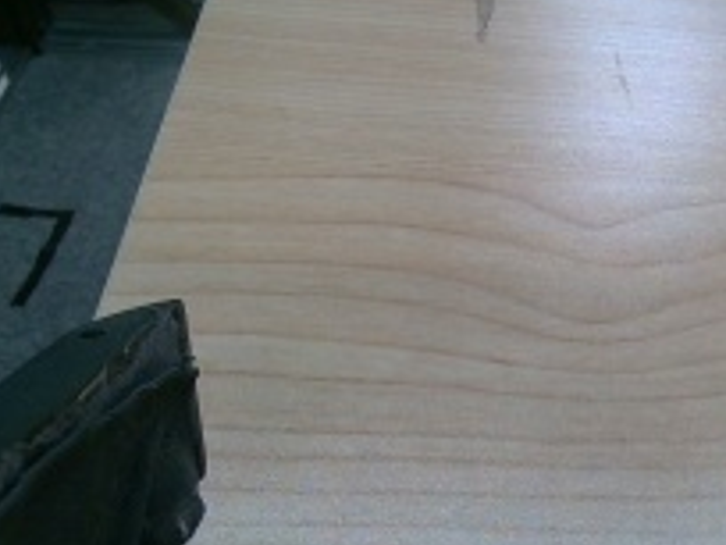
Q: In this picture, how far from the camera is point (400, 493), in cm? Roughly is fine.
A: 12 centimeters.
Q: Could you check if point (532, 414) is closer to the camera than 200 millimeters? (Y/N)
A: Y.
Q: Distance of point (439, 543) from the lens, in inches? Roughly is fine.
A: 4 inches.
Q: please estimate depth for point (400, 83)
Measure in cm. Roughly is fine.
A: 18 centimeters.
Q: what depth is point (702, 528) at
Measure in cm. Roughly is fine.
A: 11 centimeters.
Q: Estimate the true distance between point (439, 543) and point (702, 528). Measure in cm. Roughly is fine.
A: 4 centimeters.
